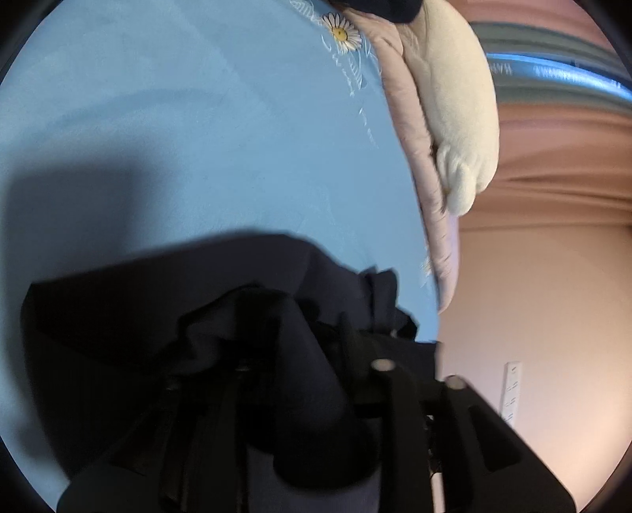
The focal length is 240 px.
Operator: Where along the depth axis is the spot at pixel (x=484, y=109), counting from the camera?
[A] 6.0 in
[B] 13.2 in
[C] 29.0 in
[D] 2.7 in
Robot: B
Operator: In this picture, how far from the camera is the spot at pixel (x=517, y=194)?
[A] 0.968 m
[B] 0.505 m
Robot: A
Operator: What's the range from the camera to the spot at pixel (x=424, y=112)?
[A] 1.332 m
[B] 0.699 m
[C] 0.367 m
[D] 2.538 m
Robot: C
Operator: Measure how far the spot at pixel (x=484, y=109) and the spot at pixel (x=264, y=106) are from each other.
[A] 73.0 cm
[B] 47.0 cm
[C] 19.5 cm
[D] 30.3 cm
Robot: B
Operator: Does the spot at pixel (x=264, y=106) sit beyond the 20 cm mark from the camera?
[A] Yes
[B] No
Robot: B
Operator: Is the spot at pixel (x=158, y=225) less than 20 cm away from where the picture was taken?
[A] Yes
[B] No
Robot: A
